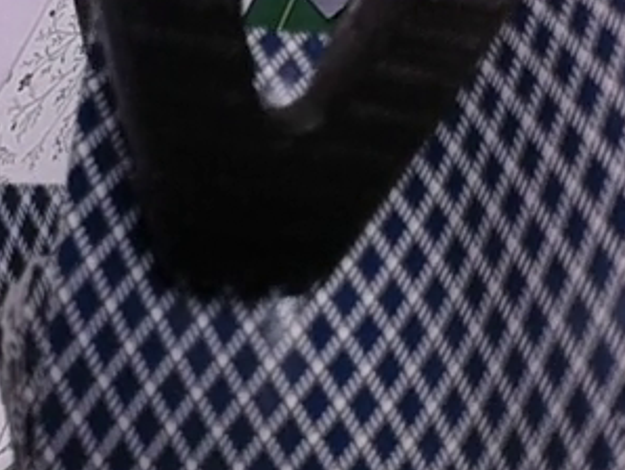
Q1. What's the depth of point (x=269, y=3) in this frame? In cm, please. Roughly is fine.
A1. 48cm

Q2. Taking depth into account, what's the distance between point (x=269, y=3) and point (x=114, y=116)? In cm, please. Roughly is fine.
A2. 45cm

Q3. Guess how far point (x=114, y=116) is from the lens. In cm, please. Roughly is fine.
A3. 5cm

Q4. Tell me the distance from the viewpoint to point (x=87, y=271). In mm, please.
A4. 51mm

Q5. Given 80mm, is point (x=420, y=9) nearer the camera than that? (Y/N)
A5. Y

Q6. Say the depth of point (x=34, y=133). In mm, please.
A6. 557mm

